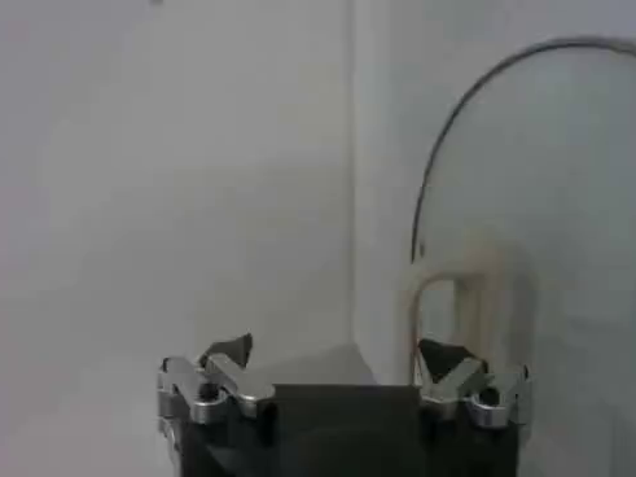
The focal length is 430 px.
The distance from the camera to the cover @ (591, 221) is 19 cm.
Judging by eye, point (175, 354) is 60 cm from the camera.
The photo places point (91, 116) at a depth of 50 cm.
The camera sees point (7, 408) at a depth of 57 cm.
Along the camera's viewing axis, point (586, 136) is 19 cm out.
Of point (624, 411) and point (80, 93), the lower depth value goes to point (624, 411).
The actual distance between point (586, 136) and the cover @ (591, 221) is close to 4 cm.
The estimated depth of point (390, 201) from the camera is 45 cm.
